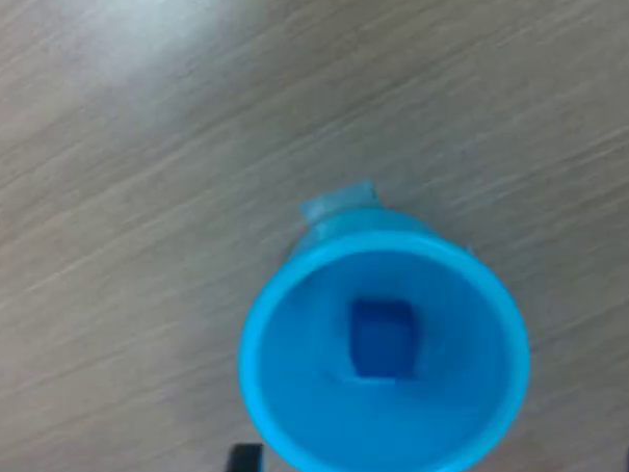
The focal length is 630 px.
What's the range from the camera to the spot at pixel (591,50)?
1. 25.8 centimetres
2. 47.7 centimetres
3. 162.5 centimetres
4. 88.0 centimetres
1.

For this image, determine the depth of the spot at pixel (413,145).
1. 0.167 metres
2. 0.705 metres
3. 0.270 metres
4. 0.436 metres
3.

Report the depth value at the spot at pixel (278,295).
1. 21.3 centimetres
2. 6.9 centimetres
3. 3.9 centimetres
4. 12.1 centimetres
1.

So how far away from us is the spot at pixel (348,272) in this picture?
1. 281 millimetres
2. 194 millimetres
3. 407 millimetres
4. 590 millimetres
1.

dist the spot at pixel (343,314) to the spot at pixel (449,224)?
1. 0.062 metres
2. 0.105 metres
1.

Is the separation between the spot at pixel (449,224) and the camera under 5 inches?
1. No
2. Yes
1.

